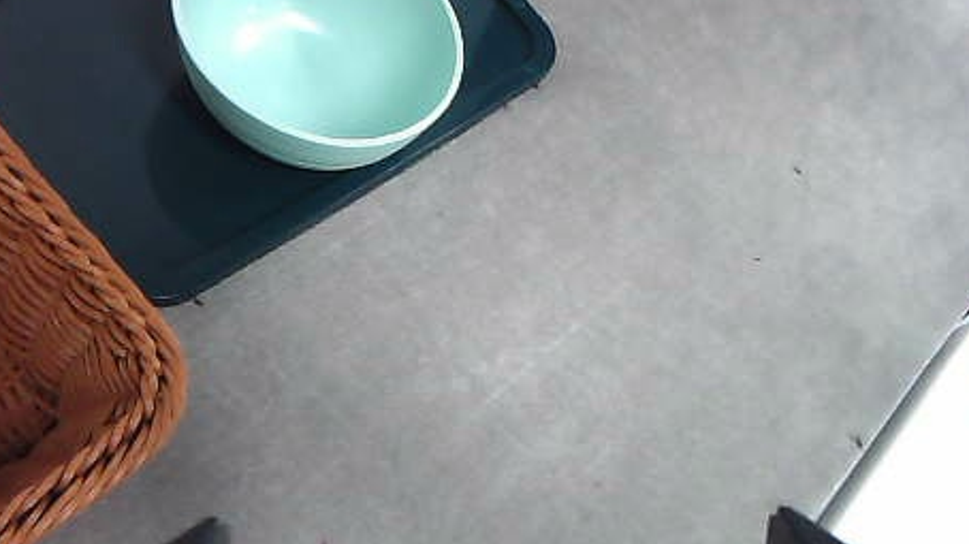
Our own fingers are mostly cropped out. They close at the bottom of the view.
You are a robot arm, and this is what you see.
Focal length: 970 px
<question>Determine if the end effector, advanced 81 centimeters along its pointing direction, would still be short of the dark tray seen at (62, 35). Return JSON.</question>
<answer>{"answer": false}</answer>
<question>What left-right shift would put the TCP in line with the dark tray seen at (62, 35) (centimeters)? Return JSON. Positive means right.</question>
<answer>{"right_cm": -19.1}</answer>
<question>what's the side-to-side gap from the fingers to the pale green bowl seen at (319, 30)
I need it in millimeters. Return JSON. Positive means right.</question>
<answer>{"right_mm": -90}</answer>
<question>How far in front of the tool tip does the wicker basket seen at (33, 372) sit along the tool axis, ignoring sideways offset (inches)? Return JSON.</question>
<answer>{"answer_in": 8.5}</answer>
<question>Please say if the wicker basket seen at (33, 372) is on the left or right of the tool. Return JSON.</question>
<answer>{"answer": "left"}</answer>
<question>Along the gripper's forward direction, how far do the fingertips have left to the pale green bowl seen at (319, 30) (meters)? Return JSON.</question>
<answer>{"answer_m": 0.379}</answer>
